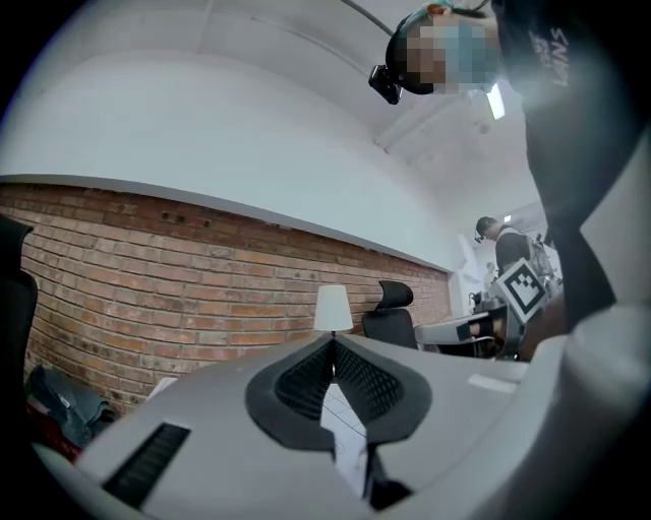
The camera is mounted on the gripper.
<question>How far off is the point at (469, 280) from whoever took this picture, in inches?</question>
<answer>It's 119.0 inches away.</answer>
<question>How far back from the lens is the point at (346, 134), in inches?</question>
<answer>Maybe 45.5 inches.</answer>
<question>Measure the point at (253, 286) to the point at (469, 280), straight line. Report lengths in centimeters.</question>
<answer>Around 459.0 centimeters.</answer>
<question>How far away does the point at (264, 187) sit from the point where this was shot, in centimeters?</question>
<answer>I'd say 60.2 centimeters.</answer>
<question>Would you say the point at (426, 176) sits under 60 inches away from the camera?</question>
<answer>No</answer>
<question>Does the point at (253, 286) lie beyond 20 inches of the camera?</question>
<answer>Yes</answer>
